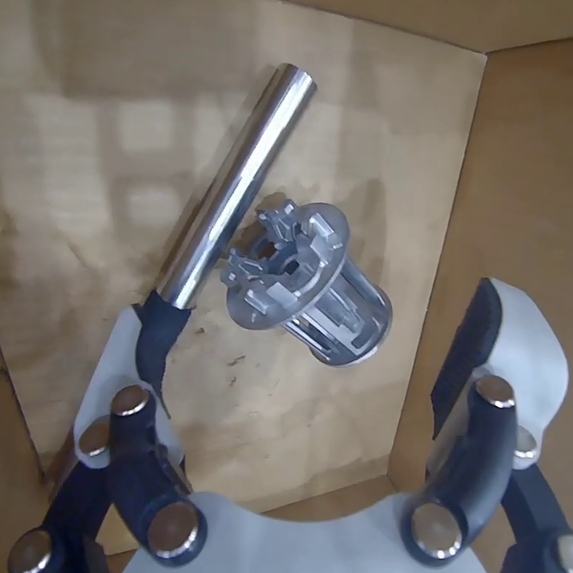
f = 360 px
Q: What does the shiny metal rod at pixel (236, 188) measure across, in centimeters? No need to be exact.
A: 2 cm.
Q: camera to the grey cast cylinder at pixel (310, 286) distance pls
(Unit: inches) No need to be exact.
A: 5 in.
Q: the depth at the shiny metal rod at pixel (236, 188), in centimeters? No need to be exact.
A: 14 cm.
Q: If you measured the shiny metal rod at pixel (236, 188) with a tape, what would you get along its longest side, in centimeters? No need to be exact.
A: 11 cm.
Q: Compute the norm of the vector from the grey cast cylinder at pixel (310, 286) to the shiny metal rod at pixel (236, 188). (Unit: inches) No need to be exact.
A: 2 in.
